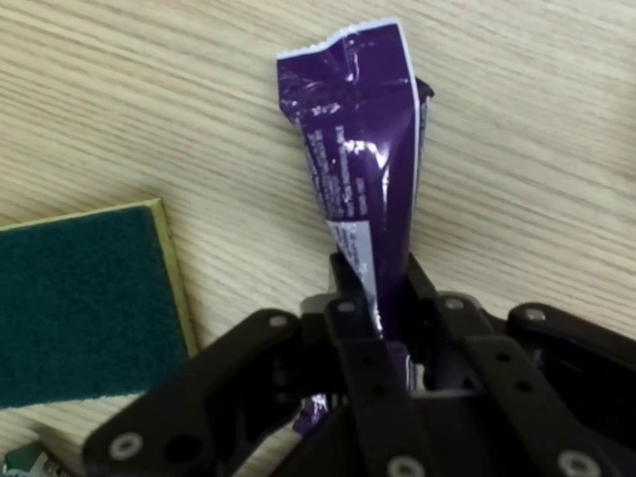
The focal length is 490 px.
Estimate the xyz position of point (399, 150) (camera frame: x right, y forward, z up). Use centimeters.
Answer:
(2.2, 13.2, 2.4)

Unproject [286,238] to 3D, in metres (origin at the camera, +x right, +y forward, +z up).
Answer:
(-0.012, 0.182, 0.000)

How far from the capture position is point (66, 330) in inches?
6.86

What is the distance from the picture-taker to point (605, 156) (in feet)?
0.556

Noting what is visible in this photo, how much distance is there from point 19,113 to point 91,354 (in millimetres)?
95

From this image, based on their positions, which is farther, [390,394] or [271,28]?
[271,28]

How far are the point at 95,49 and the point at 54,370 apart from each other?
120 millimetres

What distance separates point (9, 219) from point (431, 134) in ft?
0.541

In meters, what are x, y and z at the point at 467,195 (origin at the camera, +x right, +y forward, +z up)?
(0.052, 0.175, 0.015)

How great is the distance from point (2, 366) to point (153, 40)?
0.135 m

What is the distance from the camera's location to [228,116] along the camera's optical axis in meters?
0.172

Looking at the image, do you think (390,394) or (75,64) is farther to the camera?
(75,64)

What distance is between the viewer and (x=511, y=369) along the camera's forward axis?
0.099 meters

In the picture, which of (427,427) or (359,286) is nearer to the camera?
(427,427)

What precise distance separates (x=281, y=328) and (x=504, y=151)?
104 mm

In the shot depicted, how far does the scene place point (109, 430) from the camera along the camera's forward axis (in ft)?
0.278

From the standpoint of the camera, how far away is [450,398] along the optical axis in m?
0.100

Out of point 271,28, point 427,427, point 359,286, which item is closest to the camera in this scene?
point 427,427

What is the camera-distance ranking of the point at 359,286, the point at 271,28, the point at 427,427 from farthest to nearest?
the point at 271,28
the point at 359,286
the point at 427,427

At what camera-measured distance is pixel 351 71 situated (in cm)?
13.3

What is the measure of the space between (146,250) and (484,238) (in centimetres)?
12.0

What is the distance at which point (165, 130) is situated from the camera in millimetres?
175

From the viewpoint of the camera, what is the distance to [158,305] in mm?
171
